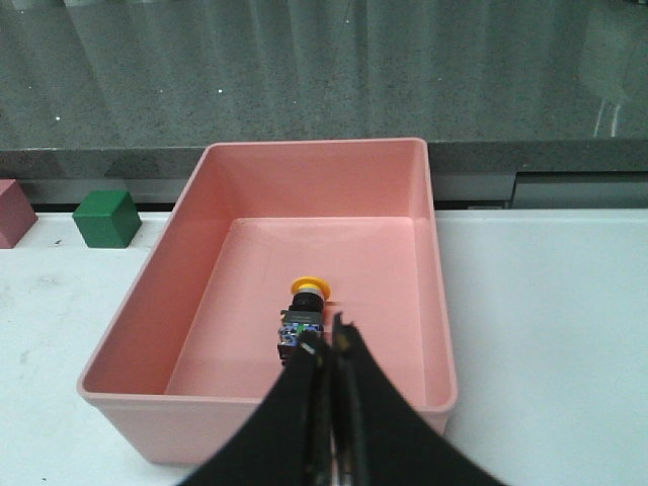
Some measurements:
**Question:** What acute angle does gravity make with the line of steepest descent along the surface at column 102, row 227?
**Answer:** 2 deg.

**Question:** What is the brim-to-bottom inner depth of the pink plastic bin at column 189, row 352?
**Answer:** 10.0 cm.

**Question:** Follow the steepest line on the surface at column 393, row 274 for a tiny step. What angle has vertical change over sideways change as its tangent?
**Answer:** 1 deg.

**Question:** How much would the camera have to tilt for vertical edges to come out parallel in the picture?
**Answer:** 41 deg.

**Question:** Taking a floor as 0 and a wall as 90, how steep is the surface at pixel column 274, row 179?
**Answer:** 89 deg.

